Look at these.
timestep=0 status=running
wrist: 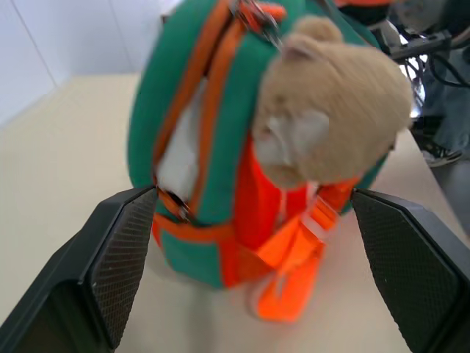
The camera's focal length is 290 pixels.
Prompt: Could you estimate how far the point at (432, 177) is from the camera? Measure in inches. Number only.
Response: 14.0

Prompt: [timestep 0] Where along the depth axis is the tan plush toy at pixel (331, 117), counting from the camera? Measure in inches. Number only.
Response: 4.7

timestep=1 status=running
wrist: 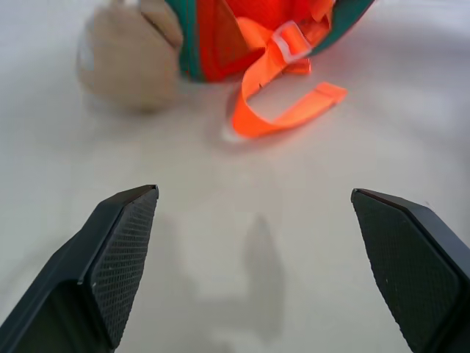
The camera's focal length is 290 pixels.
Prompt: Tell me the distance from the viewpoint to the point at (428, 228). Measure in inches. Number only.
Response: 2.7

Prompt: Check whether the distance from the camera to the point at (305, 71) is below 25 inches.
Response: yes

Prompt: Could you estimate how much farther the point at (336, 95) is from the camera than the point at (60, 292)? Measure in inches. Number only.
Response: 8.2

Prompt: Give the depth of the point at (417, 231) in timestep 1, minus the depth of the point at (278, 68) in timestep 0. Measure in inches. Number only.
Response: -2.2

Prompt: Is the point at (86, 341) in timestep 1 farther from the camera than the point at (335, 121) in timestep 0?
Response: no

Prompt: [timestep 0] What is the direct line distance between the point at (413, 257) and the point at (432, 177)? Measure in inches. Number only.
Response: 13.8

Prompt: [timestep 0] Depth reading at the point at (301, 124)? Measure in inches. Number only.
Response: 4.8

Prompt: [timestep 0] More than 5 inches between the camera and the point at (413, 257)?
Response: no

